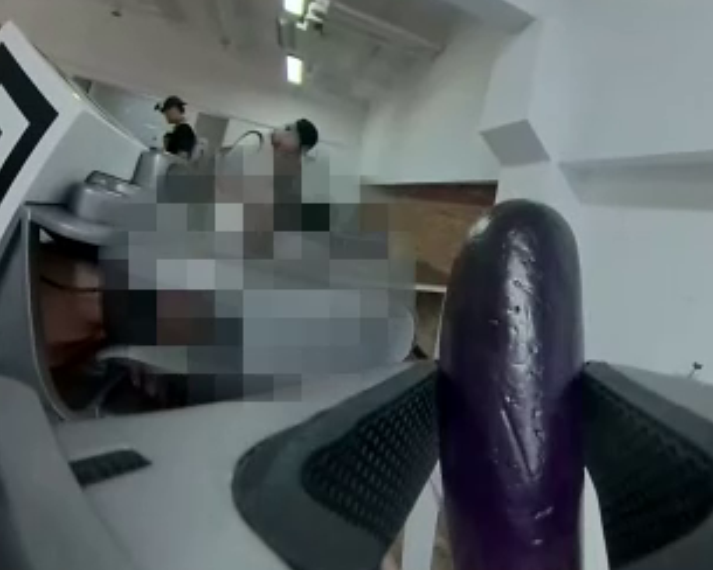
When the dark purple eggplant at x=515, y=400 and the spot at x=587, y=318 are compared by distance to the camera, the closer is the dark purple eggplant at x=515, y=400.
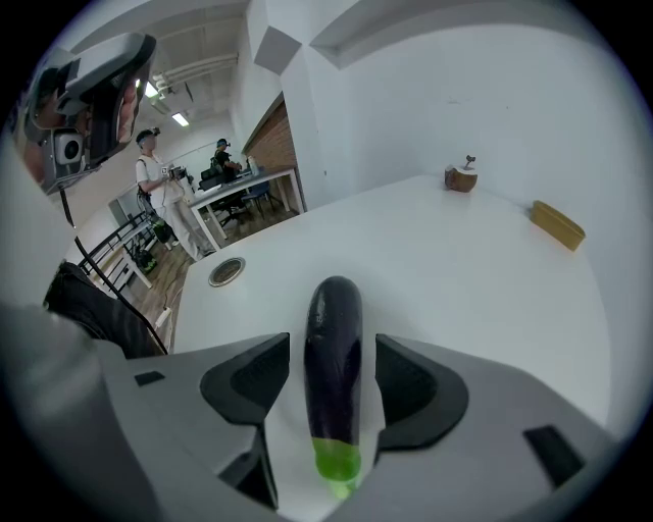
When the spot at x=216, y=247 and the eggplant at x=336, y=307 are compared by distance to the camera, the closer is the eggplant at x=336, y=307.
